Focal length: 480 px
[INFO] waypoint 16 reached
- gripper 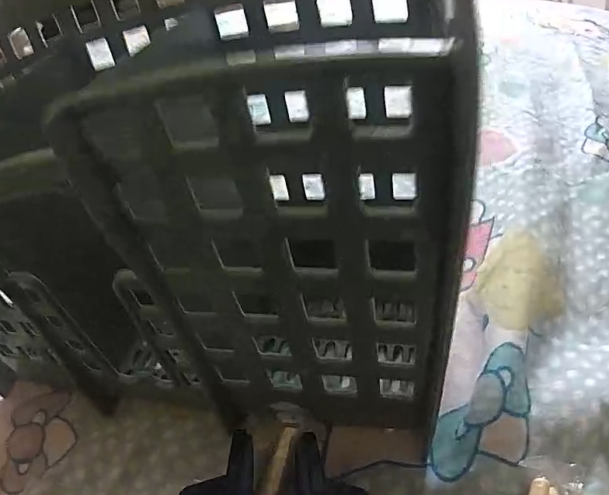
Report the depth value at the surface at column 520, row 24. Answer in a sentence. I'd estimate 36.0 centimeters.
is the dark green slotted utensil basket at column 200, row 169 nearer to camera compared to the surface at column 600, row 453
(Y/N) Y
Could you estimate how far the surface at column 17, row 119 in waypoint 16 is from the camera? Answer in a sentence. The depth is 10.8 centimeters.
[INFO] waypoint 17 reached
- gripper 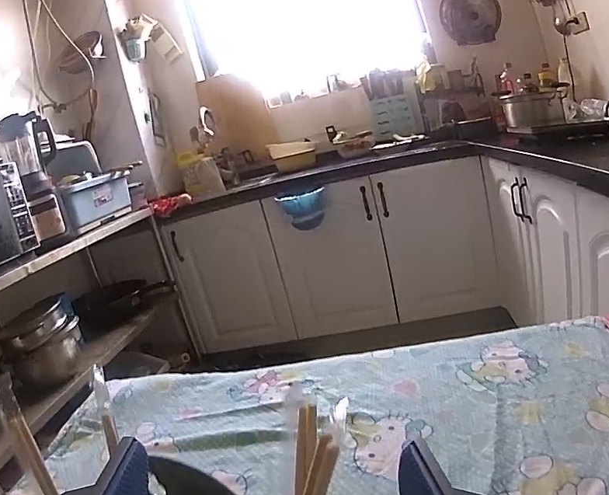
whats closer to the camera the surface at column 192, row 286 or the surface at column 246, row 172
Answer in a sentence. The surface at column 192, row 286 is nearer the lens.
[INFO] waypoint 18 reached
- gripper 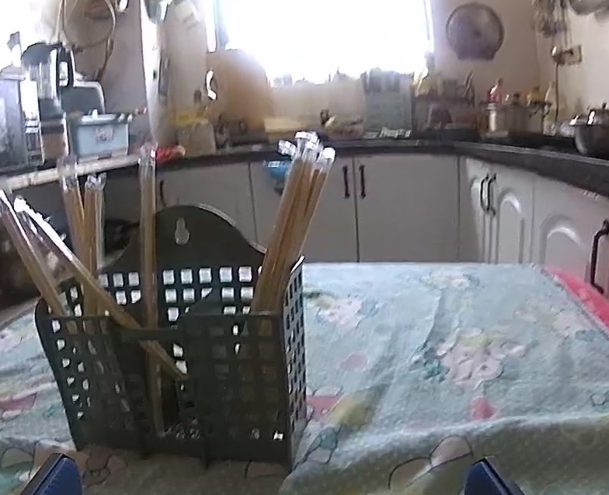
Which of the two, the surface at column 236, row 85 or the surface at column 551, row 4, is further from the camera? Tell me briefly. Looks like the surface at column 236, row 85.
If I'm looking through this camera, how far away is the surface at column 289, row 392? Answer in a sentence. It's about 26.9 centimeters away.
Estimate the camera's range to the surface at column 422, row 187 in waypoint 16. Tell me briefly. 6.8 centimeters, roughly.
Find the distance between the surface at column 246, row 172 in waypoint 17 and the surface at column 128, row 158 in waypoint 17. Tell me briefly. Around 55.2 centimeters.
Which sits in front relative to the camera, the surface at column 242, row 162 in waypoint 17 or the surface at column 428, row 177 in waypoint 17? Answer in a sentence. That would be the surface at column 428, row 177 in waypoint 17.
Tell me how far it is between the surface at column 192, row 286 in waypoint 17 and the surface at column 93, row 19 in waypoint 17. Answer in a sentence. They're about 135.4 centimeters apart.
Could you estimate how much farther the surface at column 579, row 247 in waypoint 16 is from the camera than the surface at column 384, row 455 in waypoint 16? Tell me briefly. 4.3 centimeters behind.
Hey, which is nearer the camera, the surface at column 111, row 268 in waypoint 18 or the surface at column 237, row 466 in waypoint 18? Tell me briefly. the surface at column 237, row 466 in waypoint 18
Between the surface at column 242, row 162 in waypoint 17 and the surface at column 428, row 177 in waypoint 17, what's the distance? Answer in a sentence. I get 94.4 centimeters.
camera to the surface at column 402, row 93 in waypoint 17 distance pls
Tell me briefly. 211.9 centimeters, roughly.
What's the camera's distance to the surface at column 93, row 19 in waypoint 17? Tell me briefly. Around 190.6 centimeters.
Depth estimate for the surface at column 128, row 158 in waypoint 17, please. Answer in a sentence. I'd say 205.2 centimeters.
